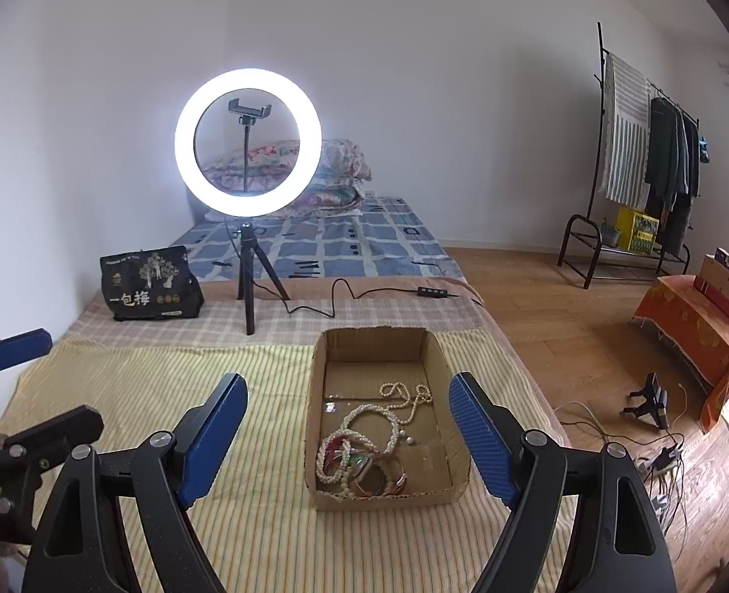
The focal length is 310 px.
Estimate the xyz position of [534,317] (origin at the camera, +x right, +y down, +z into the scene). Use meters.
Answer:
(0.752, 0.092, 1.212)

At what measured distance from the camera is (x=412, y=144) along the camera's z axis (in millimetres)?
1561

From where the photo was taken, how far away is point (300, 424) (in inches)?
14.55

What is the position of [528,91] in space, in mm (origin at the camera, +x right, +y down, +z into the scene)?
(1021, -1239, 1370)

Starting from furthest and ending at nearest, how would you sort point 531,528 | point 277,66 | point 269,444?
point 277,66 → point 269,444 → point 531,528

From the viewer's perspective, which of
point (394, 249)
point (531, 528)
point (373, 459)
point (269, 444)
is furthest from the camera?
point (394, 249)

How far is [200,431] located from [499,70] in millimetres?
2032

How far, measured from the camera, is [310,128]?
0.416 m

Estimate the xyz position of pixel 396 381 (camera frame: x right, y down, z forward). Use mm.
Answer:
(48, 124, 440)

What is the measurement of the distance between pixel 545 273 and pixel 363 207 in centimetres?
115.0

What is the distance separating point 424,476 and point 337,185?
112.6cm

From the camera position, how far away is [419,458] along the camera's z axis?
0.326m

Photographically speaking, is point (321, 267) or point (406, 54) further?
point (406, 54)

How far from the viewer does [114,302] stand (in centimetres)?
50.7

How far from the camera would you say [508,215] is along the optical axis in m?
1.790

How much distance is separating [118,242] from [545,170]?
2227mm

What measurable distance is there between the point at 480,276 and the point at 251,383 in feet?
4.533

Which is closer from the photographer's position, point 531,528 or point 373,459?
point 531,528

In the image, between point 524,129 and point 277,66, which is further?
point 524,129

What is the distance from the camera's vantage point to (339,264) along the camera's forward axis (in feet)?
2.791

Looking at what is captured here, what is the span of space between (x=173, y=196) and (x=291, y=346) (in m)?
0.928

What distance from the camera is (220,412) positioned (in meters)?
0.086

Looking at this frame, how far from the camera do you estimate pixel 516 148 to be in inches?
61.58
